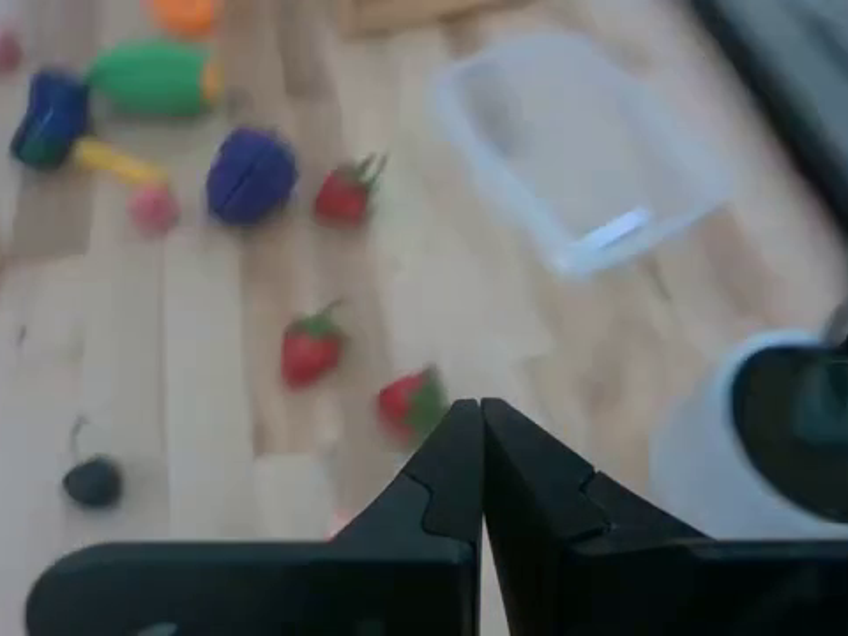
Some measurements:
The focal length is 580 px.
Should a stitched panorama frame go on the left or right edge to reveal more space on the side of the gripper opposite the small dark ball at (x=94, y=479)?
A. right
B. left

A.

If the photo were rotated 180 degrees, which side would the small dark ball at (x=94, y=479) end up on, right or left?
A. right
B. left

A.

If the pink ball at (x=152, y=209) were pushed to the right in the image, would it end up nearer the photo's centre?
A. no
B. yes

B.

